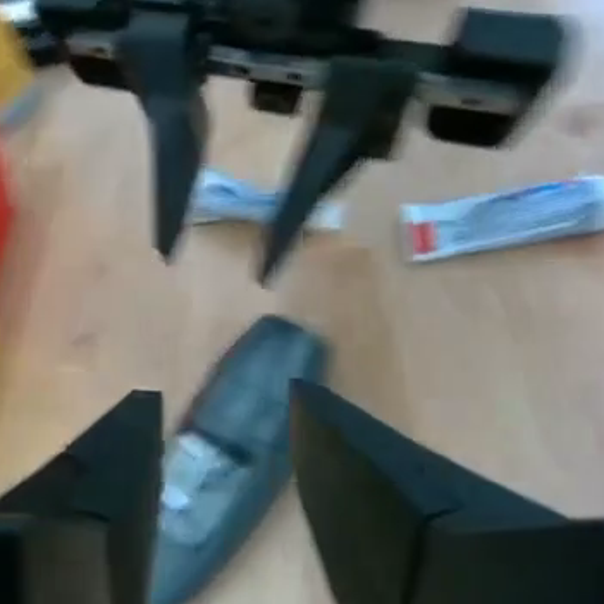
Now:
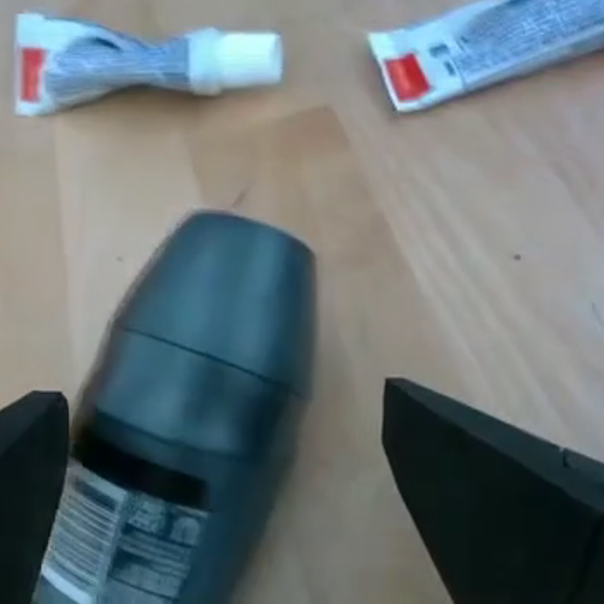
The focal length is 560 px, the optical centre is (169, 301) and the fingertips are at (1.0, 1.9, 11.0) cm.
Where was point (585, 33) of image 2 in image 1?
[541, 228]
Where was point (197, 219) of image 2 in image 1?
[263, 321]
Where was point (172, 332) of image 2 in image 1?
[242, 377]
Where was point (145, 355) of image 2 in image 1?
[227, 386]
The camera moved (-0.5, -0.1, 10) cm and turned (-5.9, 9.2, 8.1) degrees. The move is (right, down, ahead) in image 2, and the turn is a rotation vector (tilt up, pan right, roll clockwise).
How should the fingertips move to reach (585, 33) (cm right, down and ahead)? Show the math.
In image 1: (541, 228)
Lens distortion: small
Without the rotation = (541, 228) rotated by (5.9, -9.2, -8.1) degrees = (413, 134)
Parallax in x = 413 - 585 = -172 px
Pixels from centre = 413 - 169 = 244 px
Depth = (focal length * move right - pixels from centre * move ahead) / parallax = (560 * (-0.5) - 244 * 10) / (-172) = (-280 - 2440) / (-172) = -2720 / (-172) = 15.8 cm
Right of the camera ≈ 11.9 cm
Down from the camera ≈ -7.7 cm
Offset = (right, down, depth) - fingertips = (11.9, -7.7, 15.8) - (1.0, 1.9, 11.0) = (10.9, -9.6, 4.8) cm
Between the fingers? no
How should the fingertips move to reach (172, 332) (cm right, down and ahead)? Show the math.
In image 1: (242, 377)
Lens distortion: small
Without the rotation = (242, 377) rotated by (5.9, -9.2, -8.1) degrees = (157, 314)
Parallax in y = 314 - 332 = -18 px
Pixels from centre = 314 - 301 = 13 px
Depth = (focal length * move down - pixels from centre * move ahead) / parallax = (560 * (-0.1) - 13 * 10) / (-18) = (-56 - 130) / (-18) = -186 / (-18) = 10.3 cm
Right of the camera = (x - centre x) * depth / focal length = (172 - 169) * 10.3 / 560 = 0.1 cm
Down from the camera = (y - centre y) * depth / focal length = (332 - 301) * 10.3 / 560 = 0.6 cm
Offset = (right, down, depth) - fingertips = (0.1, 0.6, 10.3) - (1.0, 1.9, 11.0) = (-0.9, -1.3, -0.7) cm
Between the fingers? maybe
